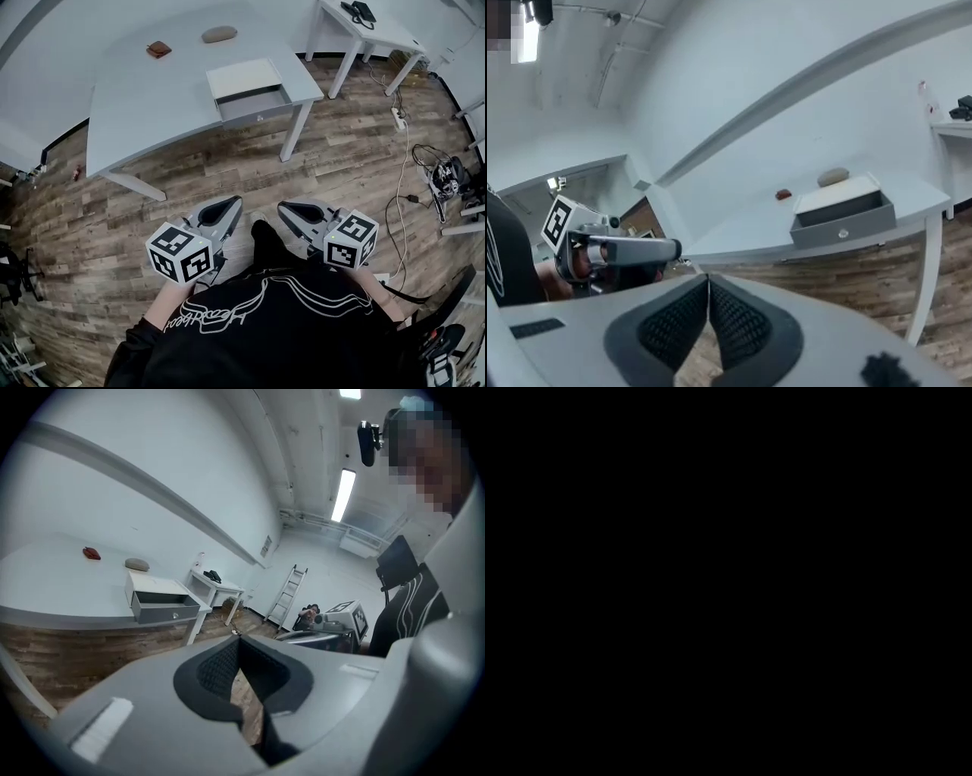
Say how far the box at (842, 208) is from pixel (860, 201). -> Approx. 48 millimetres
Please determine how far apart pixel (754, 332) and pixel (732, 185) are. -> Approx. 1737 millimetres
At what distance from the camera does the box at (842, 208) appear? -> Approx. 396 millimetres
